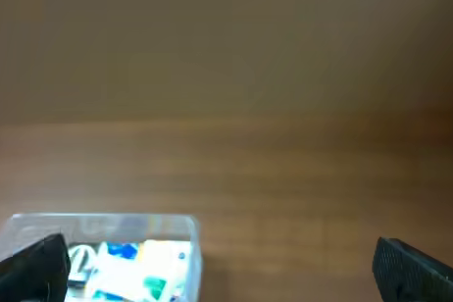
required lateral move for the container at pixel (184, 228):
Left.
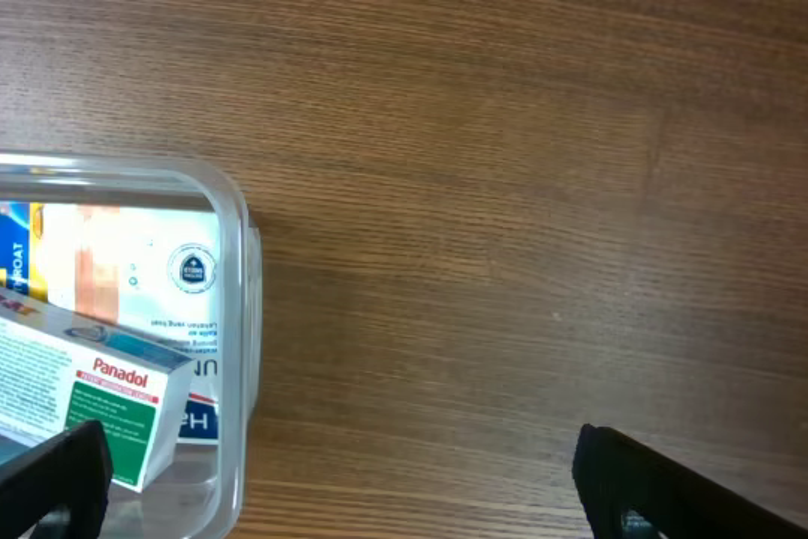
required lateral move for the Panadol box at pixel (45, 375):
Left.
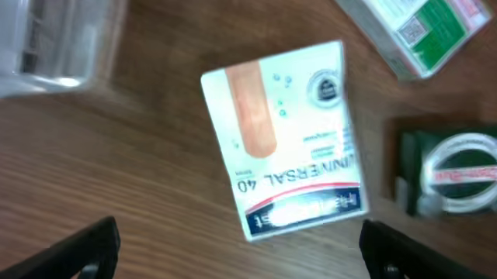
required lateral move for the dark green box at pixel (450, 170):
Right.
